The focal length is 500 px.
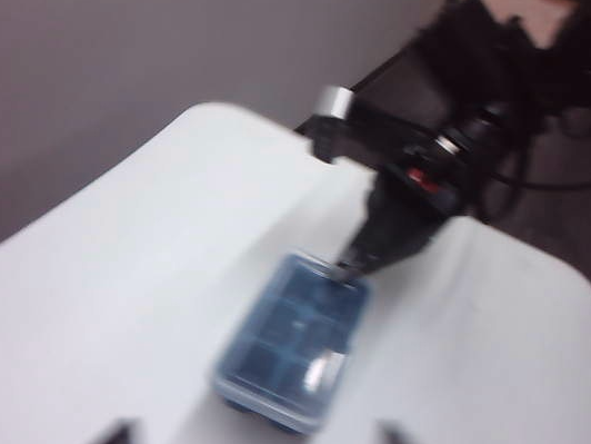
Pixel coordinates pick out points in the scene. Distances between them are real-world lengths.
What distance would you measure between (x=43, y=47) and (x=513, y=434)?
0.751 m

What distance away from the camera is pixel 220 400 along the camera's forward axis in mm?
305

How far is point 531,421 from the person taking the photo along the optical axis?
1.128 feet

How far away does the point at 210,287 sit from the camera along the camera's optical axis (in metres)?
0.371

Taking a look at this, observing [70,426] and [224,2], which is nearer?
[70,426]

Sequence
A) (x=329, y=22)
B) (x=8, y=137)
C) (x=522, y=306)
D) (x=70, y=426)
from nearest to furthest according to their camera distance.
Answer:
1. (x=70, y=426)
2. (x=522, y=306)
3. (x=8, y=137)
4. (x=329, y=22)

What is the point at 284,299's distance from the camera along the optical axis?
0.327m

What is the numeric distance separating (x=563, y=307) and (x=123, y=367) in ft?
1.199

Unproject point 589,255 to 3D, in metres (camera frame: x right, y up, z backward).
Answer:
(0.997, -0.113, -1.701)

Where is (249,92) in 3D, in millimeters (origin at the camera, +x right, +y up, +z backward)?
(-125, 351, -1381)

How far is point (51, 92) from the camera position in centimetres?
78.2

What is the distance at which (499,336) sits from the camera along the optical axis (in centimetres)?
39.7

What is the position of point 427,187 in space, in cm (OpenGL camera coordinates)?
(8.2, 2.1, -31.3)

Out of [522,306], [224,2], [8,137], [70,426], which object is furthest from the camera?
[224,2]

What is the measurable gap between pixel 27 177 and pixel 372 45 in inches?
64.17

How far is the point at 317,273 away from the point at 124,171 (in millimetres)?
210

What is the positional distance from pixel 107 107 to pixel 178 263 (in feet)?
2.058

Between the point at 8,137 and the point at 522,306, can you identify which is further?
the point at 8,137

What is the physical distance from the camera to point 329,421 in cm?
30.9

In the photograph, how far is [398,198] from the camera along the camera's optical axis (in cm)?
32.2

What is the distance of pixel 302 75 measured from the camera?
5.289ft

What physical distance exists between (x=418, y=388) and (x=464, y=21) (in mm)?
243
